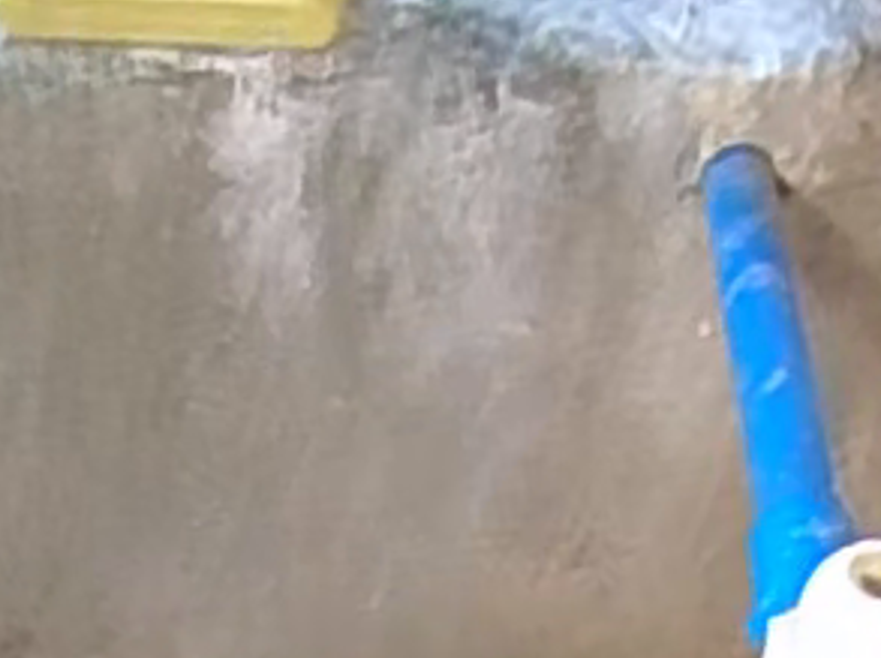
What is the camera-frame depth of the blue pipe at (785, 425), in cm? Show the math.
Edges: (749, 144), (795, 606)
Actual size across the line of sight ≈ 12.0 cm
Size in pixels = √((795 - 749)² + (606 - 144)²) = 464 px
Focal length ≈ 1920 px
Distance = focal length · actual size / size in pixels = 1920 · 12.0 / 464 = 49.7 cm
